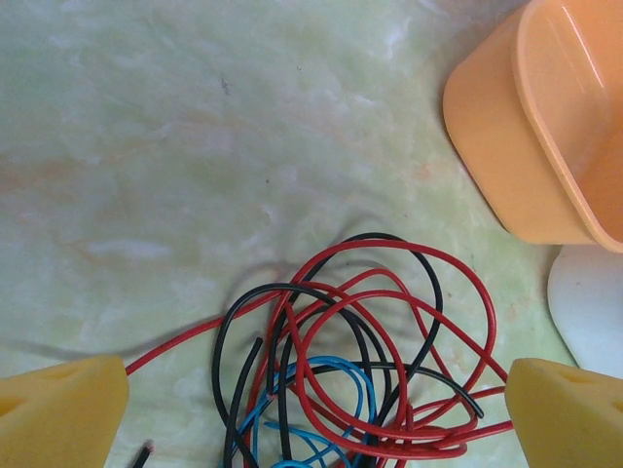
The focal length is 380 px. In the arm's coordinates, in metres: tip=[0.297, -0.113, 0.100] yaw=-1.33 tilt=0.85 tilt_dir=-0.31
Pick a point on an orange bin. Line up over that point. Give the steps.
Orange bin: pixel (532, 102)
Going straight down, the gripper lands at: (219, 330)
Gap right in the picture ~ 0.136 m
Gap up in the picture ~ 0.115 m
Picture right, in the arm's axes = (cos(yaw), sin(yaw)) = (cos(-1.33), sin(-1.33)) = (0.238, -0.971)
Picture up, in the arm's axes = (-sin(yaw), cos(yaw)) = (0.971, 0.238)
Move = gap right * picture right + gap up * picture up = 0.136 * (0.238, -0.971) + 0.115 * (0.971, 0.238) = (0.144, -0.105) m
Target = tip + move = (0.297, -0.113) + (0.144, -0.105) = (0.441, -0.218) m
Distance to move = sqrt(0.144**2 + (-0.105)**2) = 0.178 m
Lined up to begin with (within 0.02 m)? 0.178 >= 0.02, so no
